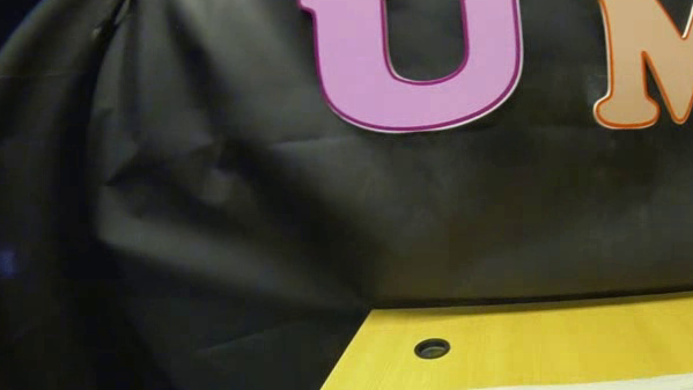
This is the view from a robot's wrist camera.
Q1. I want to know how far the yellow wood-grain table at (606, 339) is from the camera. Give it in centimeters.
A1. 37.9cm

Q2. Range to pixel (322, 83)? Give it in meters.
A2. 0.499m

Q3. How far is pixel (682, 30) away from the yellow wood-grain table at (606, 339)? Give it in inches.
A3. 21.5in

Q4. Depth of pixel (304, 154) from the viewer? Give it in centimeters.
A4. 53.1cm

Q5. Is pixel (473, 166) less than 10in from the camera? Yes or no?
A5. No

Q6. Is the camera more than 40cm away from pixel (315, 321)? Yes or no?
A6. Yes

